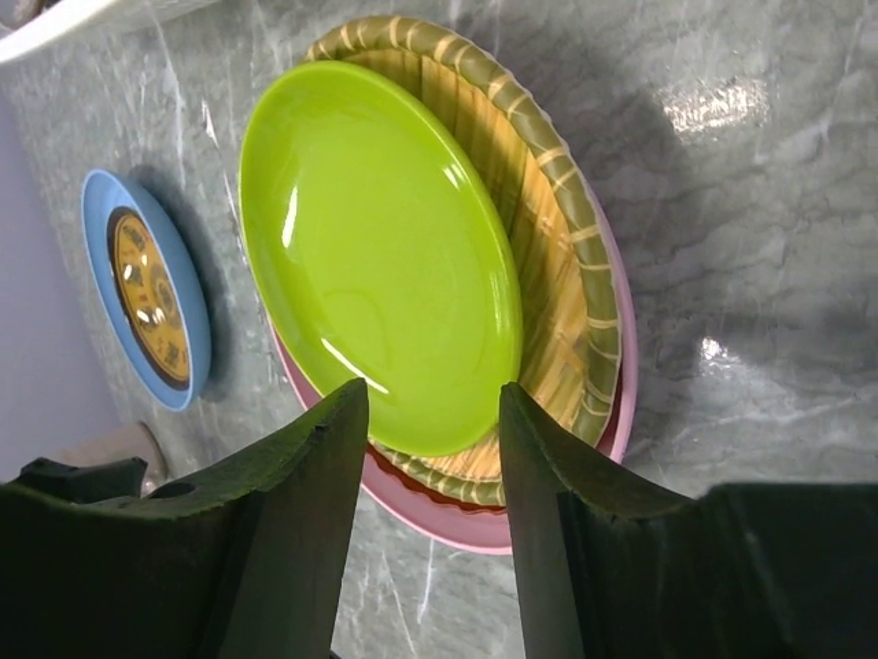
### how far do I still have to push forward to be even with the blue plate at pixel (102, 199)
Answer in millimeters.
Roughly 268 mm ahead of the tips.

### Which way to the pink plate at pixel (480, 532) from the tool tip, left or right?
It's right for the pink plate at pixel (480, 532).

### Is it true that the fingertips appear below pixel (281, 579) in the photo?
No.

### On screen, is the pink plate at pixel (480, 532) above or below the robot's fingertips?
The pink plate at pixel (480, 532) appears below the robot's fingertips in the image.

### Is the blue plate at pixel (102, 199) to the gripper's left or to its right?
Easy: left.

